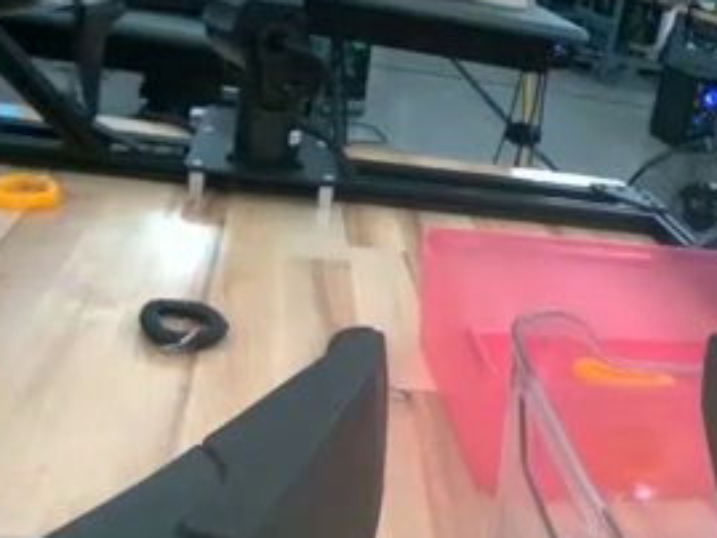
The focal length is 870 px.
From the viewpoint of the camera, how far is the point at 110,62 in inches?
41.94

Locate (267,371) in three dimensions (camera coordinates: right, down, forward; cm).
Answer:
(-4.8, 5.6, 48.6)

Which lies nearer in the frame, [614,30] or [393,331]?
[393,331]

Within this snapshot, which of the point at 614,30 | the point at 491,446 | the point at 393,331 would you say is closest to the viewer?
the point at 491,446

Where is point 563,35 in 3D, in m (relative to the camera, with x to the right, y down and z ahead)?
(0.260, -0.296, 1.057)

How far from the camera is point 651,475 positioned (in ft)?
1.318

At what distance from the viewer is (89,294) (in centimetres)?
54.2

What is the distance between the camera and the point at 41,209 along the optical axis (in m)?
0.655

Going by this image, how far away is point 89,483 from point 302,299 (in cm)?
21.5

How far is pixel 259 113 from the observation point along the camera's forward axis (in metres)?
0.732

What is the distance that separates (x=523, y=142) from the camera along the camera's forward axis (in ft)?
4.710

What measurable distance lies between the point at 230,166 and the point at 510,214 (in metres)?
0.251

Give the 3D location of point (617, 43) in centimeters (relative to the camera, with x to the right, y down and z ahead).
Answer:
(160.2, -139.5, 512.7)

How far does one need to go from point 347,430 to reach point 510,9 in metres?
1.105

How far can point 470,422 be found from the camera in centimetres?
42.9

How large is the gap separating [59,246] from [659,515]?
0.415m

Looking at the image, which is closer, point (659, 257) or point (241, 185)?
point (659, 257)

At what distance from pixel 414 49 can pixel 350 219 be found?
40.9 centimetres

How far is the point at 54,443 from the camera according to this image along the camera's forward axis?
1.342 feet

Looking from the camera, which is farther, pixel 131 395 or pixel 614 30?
pixel 614 30

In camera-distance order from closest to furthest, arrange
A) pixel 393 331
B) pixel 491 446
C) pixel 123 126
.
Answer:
pixel 491 446, pixel 393 331, pixel 123 126

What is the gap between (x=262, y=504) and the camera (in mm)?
66

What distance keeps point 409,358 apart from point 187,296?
0.144 m
